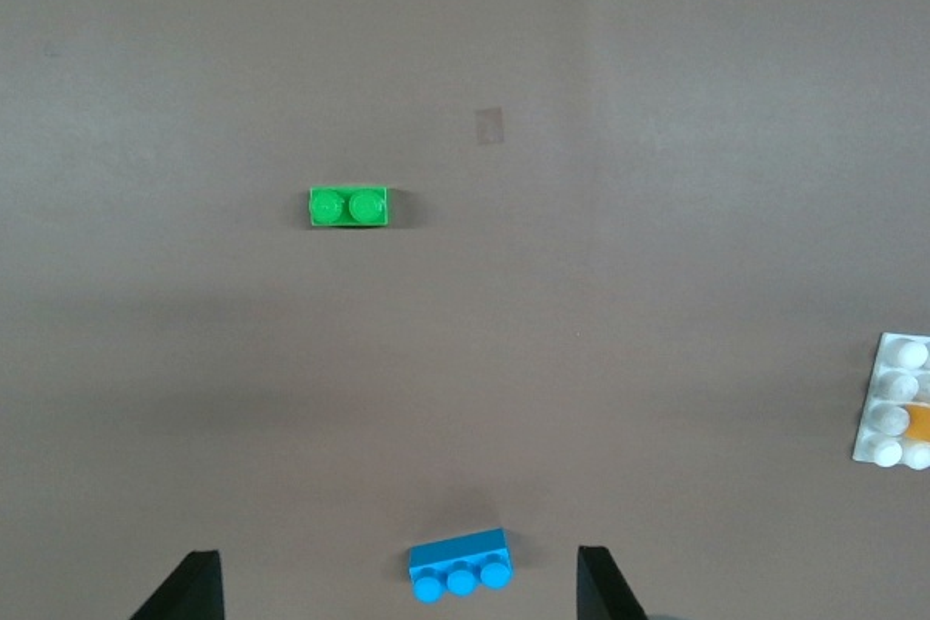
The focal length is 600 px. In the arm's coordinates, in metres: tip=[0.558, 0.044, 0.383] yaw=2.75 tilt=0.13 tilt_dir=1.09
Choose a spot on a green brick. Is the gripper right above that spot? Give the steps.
Green brick: pixel (334, 206)
Going straight down, the gripper lands at: (433, 309)
Offset right in the image ≈ -0.074 m
Offset up in the image ≈ 0.094 m
Image right, in the arm's axes = (cos(yaw), sin(yaw)) = (cos(2.75), sin(2.75)) = (-0.924, 0.382)
Image up, in the arm's axes = (-sin(yaw), cos(yaw)) = (-0.382, -0.924)
Move = offset right × image right + offset up × image up = -0.074 × (-0.924, 0.382) + 0.094 × (-0.382, -0.924) = (0.032, -0.115) m
Goal = tip + move = (0.558, 0.044) + (0.032, -0.115) = (0.590, -0.071) m
Length of the move = √(0.032² + (-0.115)²) = 0.119 m
Lined up (within 0.02 m)? 0.119 ≥ 0.02, so no
